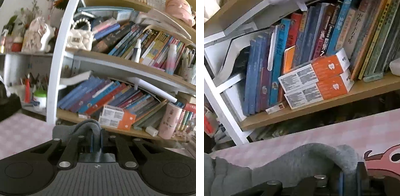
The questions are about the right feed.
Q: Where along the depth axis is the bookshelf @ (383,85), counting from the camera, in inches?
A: approximately 14.0 in
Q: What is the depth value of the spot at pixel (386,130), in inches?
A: approximately 11.4 in
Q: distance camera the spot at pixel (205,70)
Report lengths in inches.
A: approximately 21.0 in
